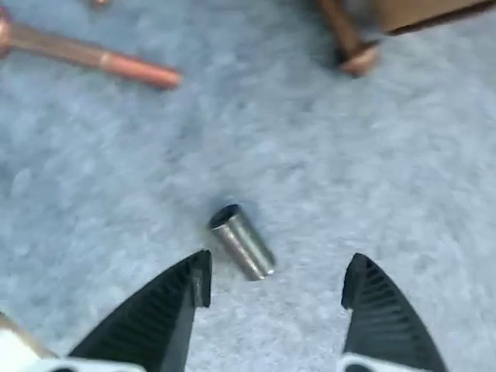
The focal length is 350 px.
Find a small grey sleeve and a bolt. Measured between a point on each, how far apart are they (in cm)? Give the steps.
Small grey sleeve: pixel (242, 242), depth ≈ 16.2 cm
Bolt: pixel (85, 53), depth ≈ 13.5 cm
Offset in the image plane ≈ 9.7 cm
Depth offset = 16.2 - 13.5 = 2.7 cm
Total distance = √(offset in the image plane² + depth offset²) = √(9.7² + 2.7²) = 10.1 cm
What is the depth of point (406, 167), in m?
0.180
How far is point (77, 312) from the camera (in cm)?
17.6
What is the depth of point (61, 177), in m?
0.154
